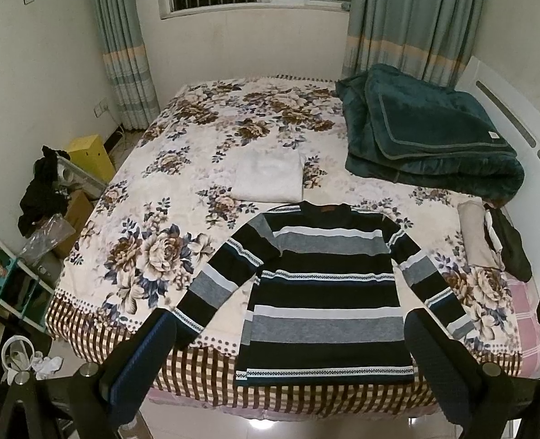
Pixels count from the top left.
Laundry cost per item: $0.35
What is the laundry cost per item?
The laundry cost is $0.35 per item.
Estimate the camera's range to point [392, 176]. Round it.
1.04 m.
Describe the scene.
A bedroom is seen from above, with a bed covered in a floral sheet with a checked border. A striped sweater is spread out on it, along with a white cloth, a thick dark green blanket and a few other fabric items. Curtains hang by the window, and a yellow box and other belongings sit to the left of the bed.
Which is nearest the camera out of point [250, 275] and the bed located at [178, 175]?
Point [250, 275].
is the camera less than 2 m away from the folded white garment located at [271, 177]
Yep.
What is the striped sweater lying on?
The striped sweater is lying on a bed with a floral cover.
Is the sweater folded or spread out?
Spread out flat
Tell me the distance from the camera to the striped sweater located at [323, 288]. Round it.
0.76 m.
